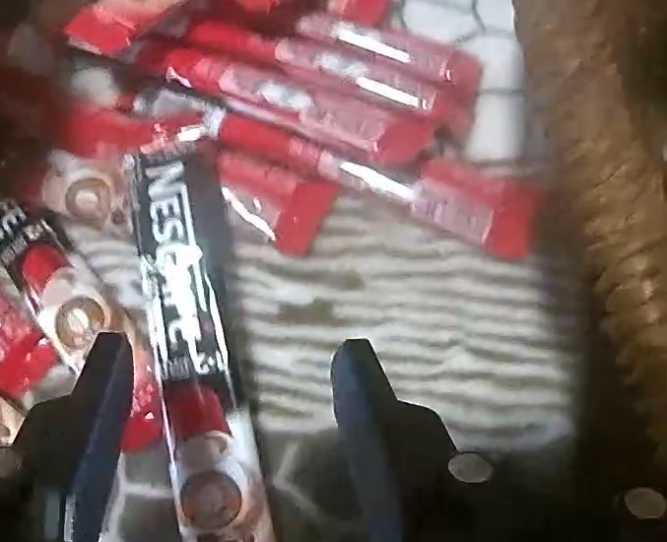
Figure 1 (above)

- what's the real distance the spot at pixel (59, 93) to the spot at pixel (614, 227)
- Roughly 7.0 inches.
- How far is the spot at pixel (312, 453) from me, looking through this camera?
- Roughly 6.2 inches.
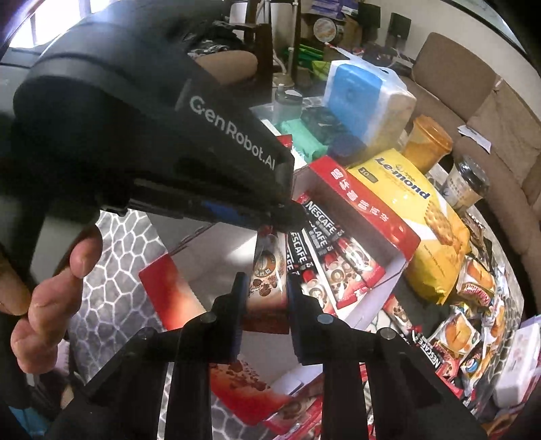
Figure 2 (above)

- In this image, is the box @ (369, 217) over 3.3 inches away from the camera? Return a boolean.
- True
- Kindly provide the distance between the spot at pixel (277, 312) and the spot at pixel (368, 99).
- Roughly 12.6 inches.
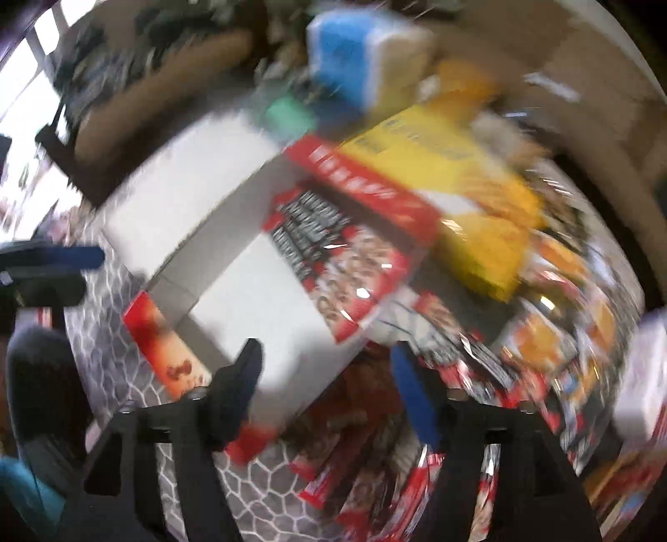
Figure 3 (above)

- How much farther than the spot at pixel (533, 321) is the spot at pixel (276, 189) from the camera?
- Roughly 3.5 inches.
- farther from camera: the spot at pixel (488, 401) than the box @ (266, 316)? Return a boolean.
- False
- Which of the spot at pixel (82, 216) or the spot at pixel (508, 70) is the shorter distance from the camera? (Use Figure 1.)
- The spot at pixel (82, 216).
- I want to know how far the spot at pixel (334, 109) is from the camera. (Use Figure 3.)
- Roughly 10.2 inches.
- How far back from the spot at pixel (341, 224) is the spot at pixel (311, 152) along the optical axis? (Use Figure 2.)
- Roughly 1.9 inches.
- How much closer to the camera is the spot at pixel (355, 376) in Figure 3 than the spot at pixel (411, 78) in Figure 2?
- 21.5 inches.
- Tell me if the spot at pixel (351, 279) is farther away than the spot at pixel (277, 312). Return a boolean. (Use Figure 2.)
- True
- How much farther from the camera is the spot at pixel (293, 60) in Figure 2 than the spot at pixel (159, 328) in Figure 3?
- 32.2 inches.
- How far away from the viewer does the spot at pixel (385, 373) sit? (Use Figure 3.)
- Roughly 8.4 inches.
